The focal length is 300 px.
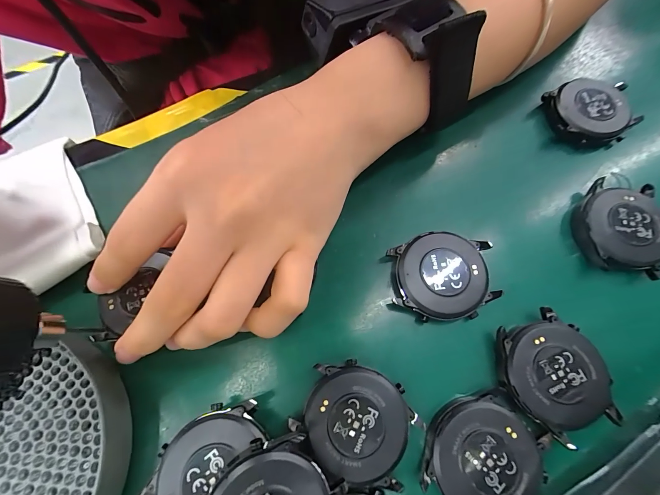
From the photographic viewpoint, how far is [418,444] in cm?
12.2

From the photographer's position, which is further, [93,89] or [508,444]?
[93,89]

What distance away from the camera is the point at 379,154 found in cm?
15.4

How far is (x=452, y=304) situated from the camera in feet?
0.458

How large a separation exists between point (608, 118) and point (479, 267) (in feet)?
0.422

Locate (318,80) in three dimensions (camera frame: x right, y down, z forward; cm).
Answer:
(-0.6, -8.1, 14.6)

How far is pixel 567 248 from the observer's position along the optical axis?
0.166m

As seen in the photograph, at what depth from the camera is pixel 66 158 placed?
17.7 cm

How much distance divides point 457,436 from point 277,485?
0.242 ft

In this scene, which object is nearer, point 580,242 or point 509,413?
point 509,413

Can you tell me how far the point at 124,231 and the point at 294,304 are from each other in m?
0.070

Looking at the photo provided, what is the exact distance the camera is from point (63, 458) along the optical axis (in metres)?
0.124

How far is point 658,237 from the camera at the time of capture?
0.145 metres

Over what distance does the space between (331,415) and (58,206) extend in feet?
0.602

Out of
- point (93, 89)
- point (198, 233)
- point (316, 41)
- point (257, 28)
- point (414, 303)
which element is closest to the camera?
point (198, 233)

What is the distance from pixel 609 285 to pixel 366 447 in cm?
14.3

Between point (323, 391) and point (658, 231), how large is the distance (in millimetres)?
183

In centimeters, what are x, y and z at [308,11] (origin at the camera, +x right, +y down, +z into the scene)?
(-1.2, -13.1, 16.7)

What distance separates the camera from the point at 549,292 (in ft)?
0.638

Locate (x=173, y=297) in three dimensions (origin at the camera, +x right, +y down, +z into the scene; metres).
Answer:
(-0.059, 0.019, 0.112)

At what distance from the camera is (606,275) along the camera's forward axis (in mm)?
146

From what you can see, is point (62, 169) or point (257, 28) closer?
point (62, 169)

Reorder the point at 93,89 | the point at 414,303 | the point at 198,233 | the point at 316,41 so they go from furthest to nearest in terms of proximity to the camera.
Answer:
1. the point at 93,89
2. the point at 316,41
3. the point at 414,303
4. the point at 198,233
